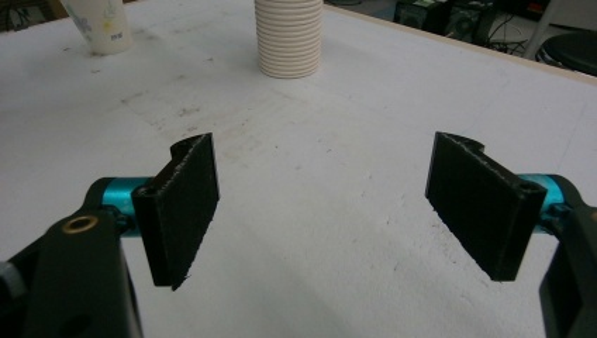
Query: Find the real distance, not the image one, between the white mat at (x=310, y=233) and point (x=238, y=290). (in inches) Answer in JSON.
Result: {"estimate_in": 2.2}
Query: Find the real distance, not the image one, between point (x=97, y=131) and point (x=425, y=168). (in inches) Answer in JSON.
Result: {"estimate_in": 11.4}
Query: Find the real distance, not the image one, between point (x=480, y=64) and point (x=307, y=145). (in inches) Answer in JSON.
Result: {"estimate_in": 10.1}
